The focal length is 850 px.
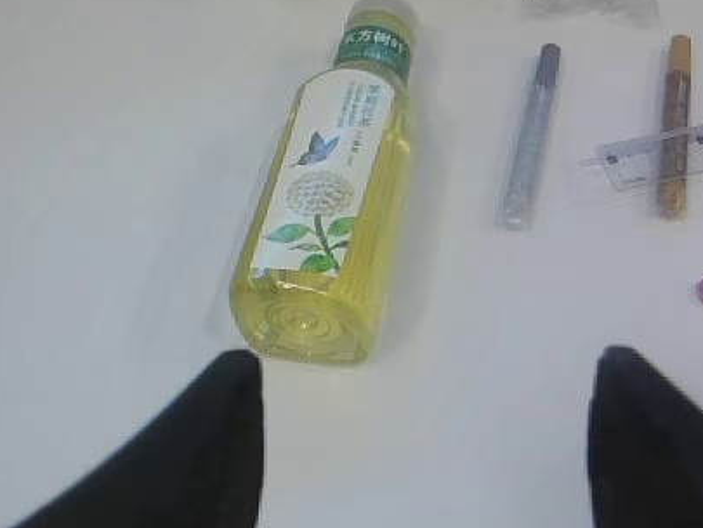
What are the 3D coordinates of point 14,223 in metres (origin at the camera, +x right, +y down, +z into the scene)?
(-0.172, -0.022, 0.455)

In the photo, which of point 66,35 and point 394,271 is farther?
point 66,35

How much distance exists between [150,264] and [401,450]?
0.515 ft

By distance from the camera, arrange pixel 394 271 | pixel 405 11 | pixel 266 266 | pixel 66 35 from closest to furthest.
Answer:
pixel 266 266, pixel 394 271, pixel 405 11, pixel 66 35

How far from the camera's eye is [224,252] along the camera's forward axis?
1.427 feet

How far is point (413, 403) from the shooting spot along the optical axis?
0.38 metres

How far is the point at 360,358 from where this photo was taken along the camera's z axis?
0.38m

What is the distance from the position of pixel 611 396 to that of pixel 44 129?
445 mm

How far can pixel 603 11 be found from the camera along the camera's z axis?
51.4 centimetres

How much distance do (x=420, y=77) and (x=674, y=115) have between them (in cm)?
14.5

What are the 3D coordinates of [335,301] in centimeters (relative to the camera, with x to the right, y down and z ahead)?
(-0.6, 1.5, 35.0)

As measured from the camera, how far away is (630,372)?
0.353 ft

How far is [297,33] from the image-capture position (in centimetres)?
52.1

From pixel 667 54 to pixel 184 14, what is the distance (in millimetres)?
299

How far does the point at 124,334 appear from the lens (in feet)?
1.36

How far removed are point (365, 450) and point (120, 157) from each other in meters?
0.21

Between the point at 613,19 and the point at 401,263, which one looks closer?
the point at 401,263

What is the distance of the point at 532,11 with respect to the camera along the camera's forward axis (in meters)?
0.52

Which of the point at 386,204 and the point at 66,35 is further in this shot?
the point at 66,35

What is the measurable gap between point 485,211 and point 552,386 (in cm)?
10.0

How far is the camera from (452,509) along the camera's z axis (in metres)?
0.36

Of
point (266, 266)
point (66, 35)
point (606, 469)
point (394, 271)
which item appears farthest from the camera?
point (66, 35)

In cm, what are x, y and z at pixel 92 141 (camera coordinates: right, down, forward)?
(-14.3, -6.8, 48.2)
